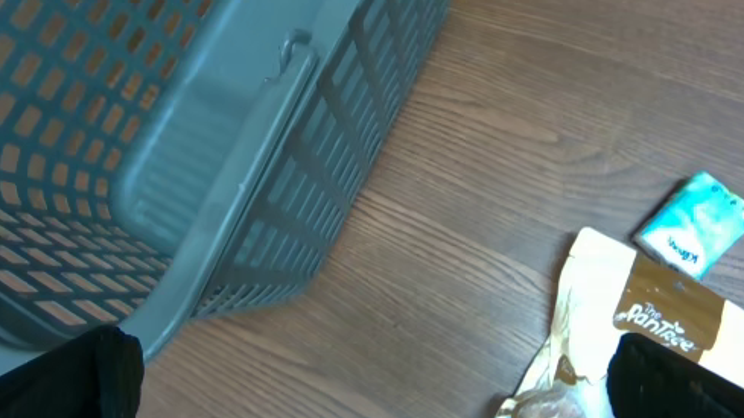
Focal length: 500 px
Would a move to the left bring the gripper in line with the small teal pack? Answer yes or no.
no
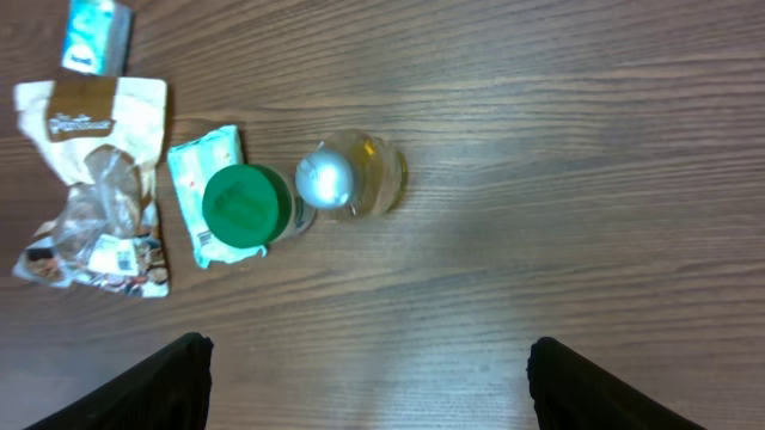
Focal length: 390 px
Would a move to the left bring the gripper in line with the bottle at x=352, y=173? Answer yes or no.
yes
